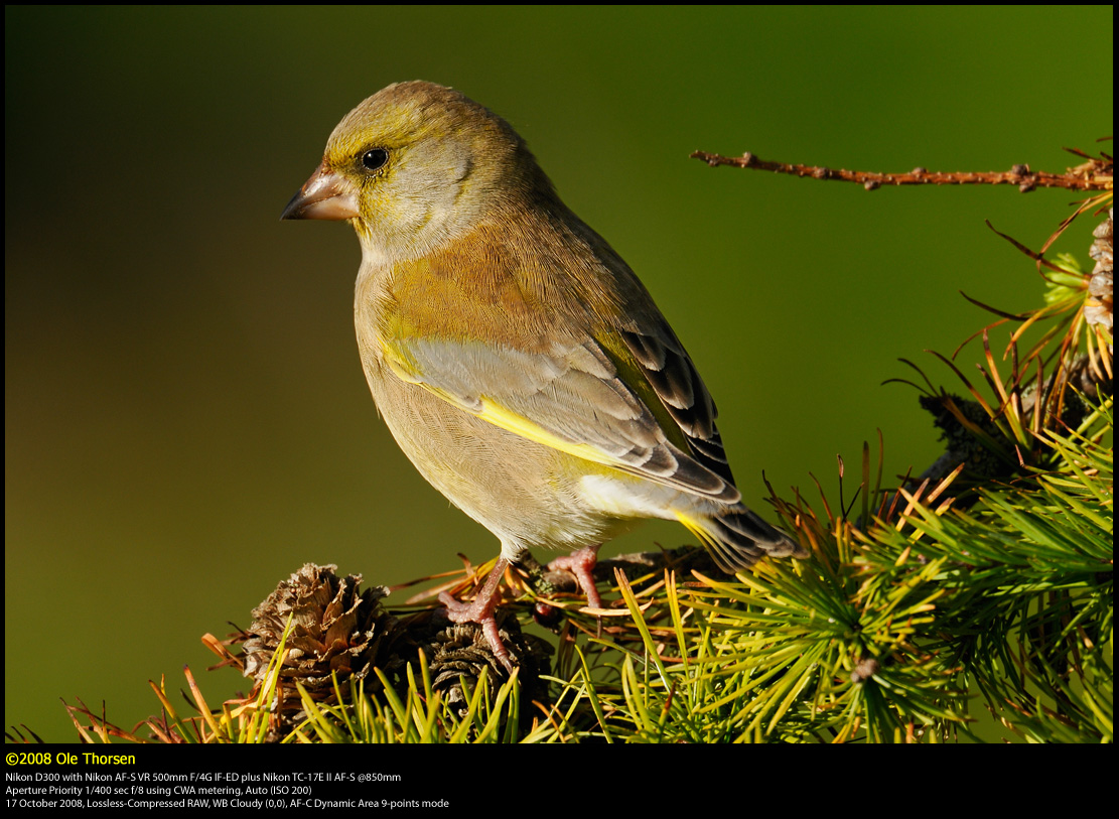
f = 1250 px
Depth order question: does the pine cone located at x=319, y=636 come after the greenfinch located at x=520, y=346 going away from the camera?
no

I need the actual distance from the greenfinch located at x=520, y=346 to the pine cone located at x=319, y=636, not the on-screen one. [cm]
8.9

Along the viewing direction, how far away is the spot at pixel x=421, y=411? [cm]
28.7

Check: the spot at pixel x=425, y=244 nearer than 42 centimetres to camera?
yes

